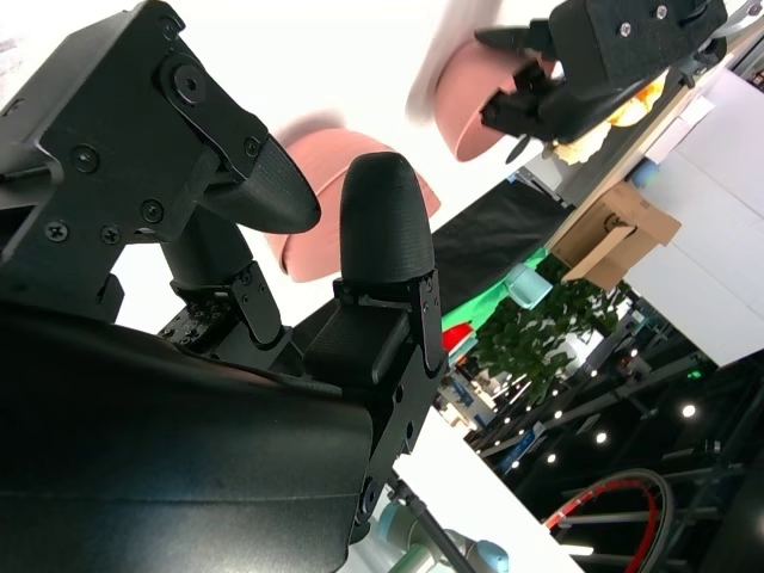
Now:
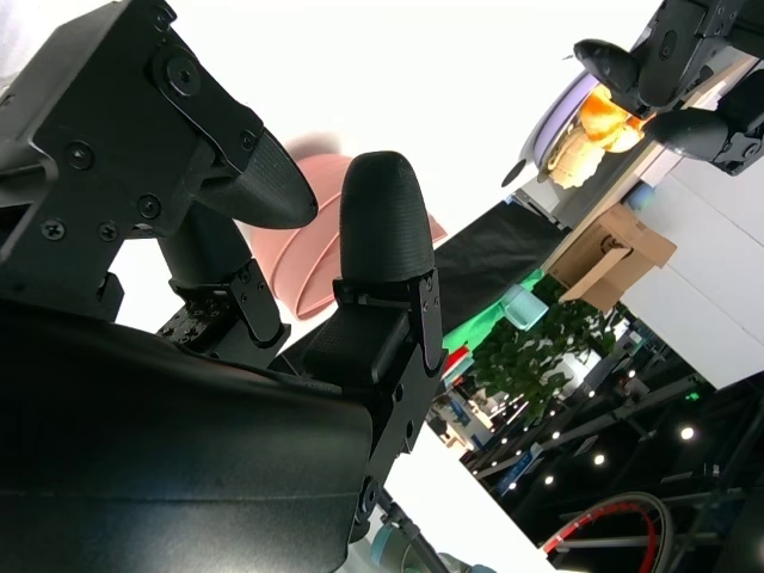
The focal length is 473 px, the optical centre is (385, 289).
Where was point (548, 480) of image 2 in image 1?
[550, 458]
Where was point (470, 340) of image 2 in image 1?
[474, 320]
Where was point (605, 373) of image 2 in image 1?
[608, 352]
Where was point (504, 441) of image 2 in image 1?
[507, 420]
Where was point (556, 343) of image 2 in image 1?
[559, 323]
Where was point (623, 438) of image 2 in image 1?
[624, 417]
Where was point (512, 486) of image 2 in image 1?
[515, 464]
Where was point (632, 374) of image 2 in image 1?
[634, 353]
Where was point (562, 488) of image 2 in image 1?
[565, 466]
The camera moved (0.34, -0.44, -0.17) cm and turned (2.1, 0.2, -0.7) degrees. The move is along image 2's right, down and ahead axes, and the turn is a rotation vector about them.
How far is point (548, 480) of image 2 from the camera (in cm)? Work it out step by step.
Match in image 1: (550, 458)
Lens distortion: small
With the camera's turn undone = (550, 458) rotated by (-2.1, -0.2, 0.7) degrees = (548, 480)
Parallax in x = 548 − 548 = 0 px, too small to triangulate
Depth by eye ≈ 495.9 cm
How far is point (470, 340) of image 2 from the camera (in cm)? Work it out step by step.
Match in image 1: (474, 320)
Lens distortion: small
With the camera's turn undone = (474, 320) rotated by (-2.1, -0.2, 0.7) degrees = (472, 339)
Parallax in x = 472 − 470 = 2 px, too small to triangulate
Depth by eye ≈ 113.9 cm
